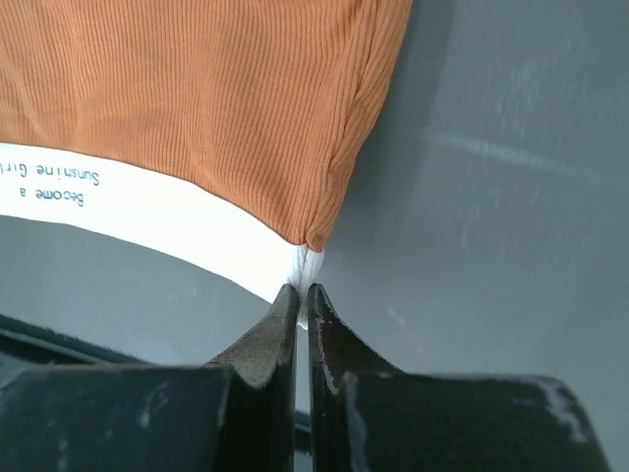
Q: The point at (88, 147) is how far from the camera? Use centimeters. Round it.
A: 18 cm
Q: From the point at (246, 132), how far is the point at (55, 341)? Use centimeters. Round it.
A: 23 cm
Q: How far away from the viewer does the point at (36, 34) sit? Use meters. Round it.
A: 0.16 m
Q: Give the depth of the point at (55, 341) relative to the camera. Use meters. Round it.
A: 0.28 m
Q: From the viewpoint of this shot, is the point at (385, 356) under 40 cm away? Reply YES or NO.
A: YES
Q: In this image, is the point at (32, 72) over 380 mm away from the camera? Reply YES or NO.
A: NO
